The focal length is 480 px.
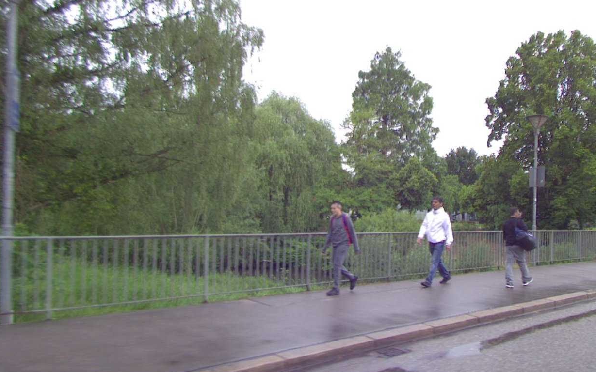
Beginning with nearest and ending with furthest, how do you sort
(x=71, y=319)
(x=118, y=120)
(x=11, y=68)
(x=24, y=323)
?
(x=11, y=68) → (x=118, y=120) → (x=24, y=323) → (x=71, y=319)

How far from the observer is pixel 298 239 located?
849 centimetres

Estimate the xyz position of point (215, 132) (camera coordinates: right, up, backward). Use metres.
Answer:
(-3.20, 2.00, -19.76)

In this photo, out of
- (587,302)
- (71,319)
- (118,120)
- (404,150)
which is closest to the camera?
(587,302)

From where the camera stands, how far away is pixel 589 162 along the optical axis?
40233 millimetres

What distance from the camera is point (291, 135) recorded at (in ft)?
205

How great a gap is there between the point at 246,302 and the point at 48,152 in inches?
411

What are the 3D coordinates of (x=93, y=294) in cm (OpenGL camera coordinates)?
(-1143, -595, -2852)

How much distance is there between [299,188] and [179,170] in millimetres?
43485

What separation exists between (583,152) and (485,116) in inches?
459

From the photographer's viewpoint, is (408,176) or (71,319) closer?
(71,319)

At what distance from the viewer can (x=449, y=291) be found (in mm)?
8470

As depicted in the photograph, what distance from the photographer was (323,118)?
68.1 metres

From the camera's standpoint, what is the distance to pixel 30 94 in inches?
697

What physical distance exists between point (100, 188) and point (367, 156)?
46514 millimetres

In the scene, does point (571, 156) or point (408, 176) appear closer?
point (571, 156)

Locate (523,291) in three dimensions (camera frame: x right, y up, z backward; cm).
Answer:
(418, -187, -840)

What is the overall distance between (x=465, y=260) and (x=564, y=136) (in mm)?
37174

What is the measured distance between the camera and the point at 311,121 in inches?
2618

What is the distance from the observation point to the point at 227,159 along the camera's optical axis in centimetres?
2256

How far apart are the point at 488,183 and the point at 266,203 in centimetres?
2619

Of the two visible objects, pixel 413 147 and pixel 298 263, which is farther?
pixel 413 147

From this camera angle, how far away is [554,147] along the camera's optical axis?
1712 inches
